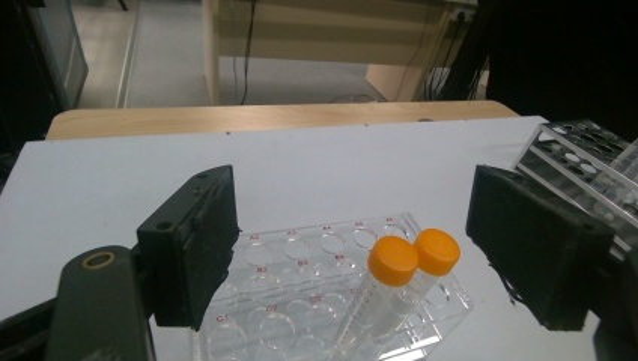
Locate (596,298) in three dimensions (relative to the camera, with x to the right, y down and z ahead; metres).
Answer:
(0.058, 0.025, 0.068)

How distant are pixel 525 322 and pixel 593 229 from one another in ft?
0.855

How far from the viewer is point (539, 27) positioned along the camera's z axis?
1.207 metres

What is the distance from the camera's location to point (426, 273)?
0.154 metres

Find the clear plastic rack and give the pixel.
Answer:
[301,316]

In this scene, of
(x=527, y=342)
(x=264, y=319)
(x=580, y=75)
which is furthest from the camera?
(x=580, y=75)

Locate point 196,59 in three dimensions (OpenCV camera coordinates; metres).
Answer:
(-0.828, -0.822, 2.204)

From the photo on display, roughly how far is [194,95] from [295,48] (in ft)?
2.221

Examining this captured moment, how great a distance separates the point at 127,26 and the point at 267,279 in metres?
2.961

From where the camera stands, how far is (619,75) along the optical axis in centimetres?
97.9

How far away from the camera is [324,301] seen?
178 millimetres

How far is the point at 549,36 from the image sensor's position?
3.849 feet

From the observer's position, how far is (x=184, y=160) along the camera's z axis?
351 millimetres

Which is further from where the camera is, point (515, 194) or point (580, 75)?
point (580, 75)

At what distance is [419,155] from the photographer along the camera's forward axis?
0.443 m

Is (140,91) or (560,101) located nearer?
(560,101)

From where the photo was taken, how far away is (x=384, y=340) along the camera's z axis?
0.192 meters

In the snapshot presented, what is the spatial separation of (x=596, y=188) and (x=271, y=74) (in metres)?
2.028
